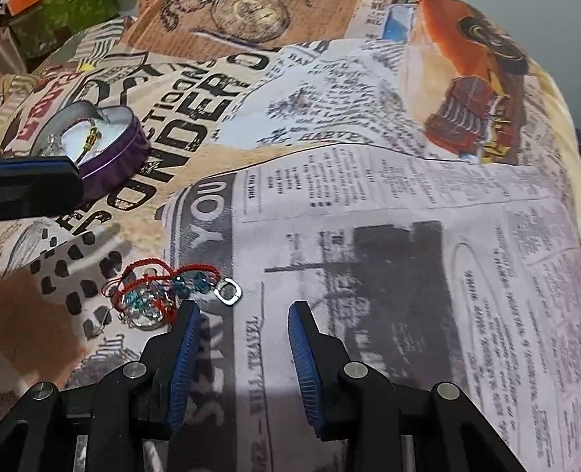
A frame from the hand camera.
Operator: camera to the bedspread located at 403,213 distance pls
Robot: Looks like 0.16 m.
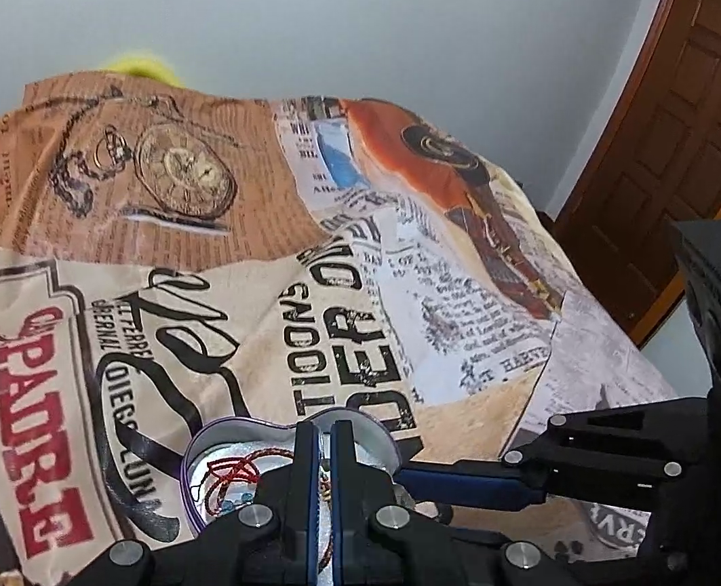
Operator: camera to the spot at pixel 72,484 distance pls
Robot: Looks like 0.14 m.
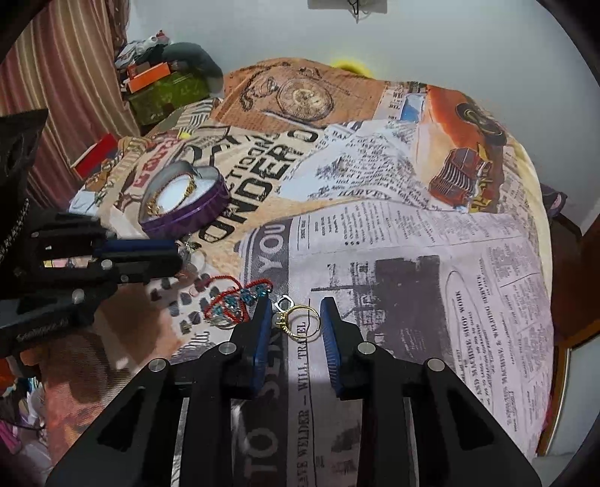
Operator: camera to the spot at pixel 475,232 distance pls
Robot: Looks like 0.17 m.
